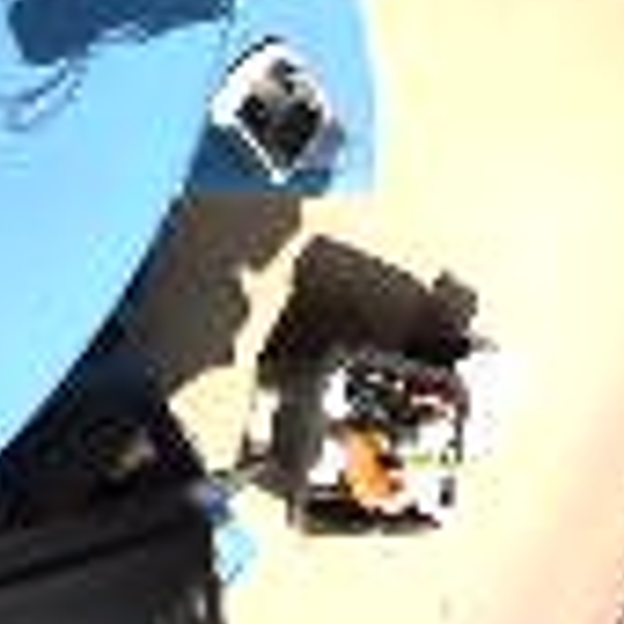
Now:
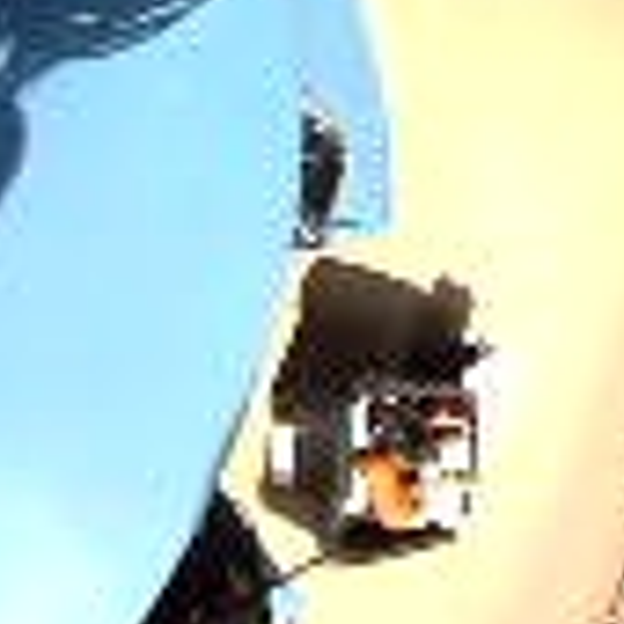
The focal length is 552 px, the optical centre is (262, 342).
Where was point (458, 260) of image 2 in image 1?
[459, 253]
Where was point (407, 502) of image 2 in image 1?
[385, 483]
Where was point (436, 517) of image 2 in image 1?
[415, 500]
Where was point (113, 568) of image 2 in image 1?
out of view
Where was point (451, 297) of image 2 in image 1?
[453, 296]
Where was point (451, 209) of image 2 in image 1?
[452, 199]
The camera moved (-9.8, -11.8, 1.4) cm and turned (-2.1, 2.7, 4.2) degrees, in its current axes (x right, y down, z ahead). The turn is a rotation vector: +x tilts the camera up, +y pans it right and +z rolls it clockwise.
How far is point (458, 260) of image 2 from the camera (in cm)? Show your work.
In image 1: (459, 253)
Lens distortion: too large to triangulate
Depth ≈ 190.8 cm
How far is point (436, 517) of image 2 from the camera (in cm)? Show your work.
In image 1: (415, 500)
Lens distortion: too large to triangulate
Depth ≈ 127.9 cm
